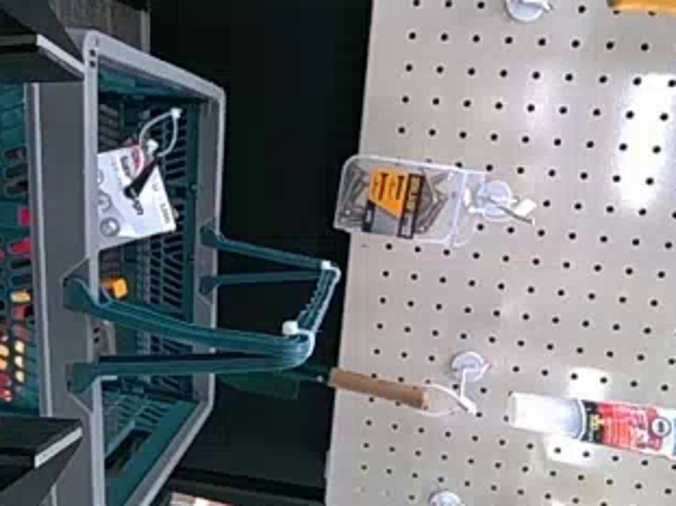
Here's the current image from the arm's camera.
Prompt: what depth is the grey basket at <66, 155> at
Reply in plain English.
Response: Relative to the camera, the grey basket at <66, 155> sits at a depth of 21.9 cm.

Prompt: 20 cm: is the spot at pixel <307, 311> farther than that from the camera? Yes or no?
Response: Yes.

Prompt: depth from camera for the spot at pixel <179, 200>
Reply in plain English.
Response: The spot at pixel <179, 200> has a depth from the camera of 42.6 cm.

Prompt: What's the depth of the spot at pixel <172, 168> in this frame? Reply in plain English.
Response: The spot at pixel <172, 168> lies at roughly 42.7 cm from the camera.

